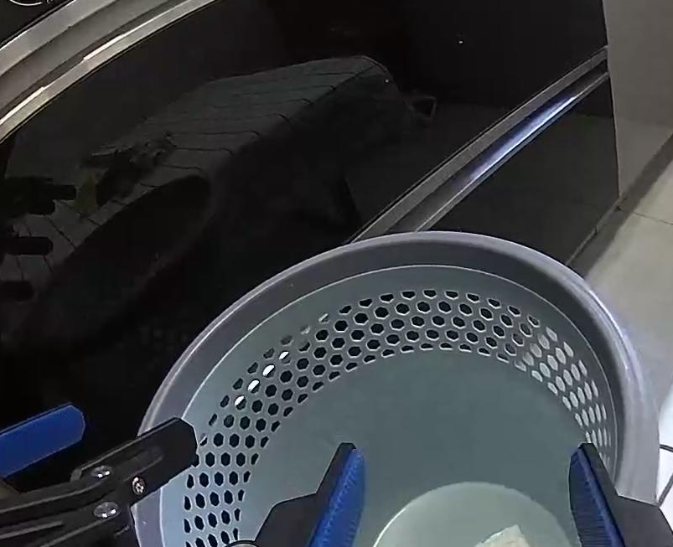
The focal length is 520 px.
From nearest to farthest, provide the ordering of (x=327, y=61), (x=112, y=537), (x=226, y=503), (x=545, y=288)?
(x=112, y=537) → (x=545, y=288) → (x=226, y=503) → (x=327, y=61)

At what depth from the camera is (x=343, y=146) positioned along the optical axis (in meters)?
0.44

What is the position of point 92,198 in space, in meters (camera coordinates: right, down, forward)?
(-0.169, -0.054, 0.323)

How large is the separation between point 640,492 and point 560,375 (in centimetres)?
12.5

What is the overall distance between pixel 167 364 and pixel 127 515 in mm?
282

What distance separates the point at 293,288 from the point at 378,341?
73 mm

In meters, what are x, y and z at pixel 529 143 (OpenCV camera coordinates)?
(0.236, -0.171, 0.610)

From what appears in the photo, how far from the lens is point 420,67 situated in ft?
1.52

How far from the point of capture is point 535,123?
0.61 meters

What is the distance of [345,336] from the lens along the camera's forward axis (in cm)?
35.2

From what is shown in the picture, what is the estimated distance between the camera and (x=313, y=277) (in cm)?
32.8

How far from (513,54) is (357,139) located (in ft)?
0.81

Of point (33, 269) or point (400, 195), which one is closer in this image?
point (33, 269)

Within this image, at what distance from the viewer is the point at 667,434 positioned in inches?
6.84

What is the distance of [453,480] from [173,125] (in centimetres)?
38.0

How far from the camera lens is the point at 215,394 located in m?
0.32

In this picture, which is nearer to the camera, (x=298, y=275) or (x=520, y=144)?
(x=298, y=275)

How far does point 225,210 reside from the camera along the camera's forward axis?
390 mm

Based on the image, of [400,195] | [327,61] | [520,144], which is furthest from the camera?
[520,144]

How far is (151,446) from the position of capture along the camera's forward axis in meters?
0.16

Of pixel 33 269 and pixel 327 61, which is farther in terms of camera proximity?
pixel 327 61

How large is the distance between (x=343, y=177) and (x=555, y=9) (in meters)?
0.39

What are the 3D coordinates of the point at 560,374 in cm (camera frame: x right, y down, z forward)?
(12.6, 5.7, 26.7)
